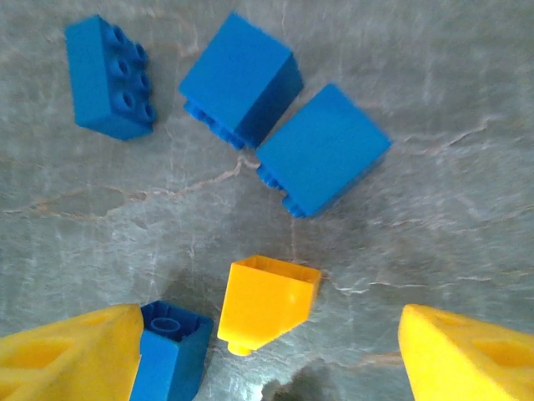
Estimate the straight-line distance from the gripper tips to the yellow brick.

2.4 cm.

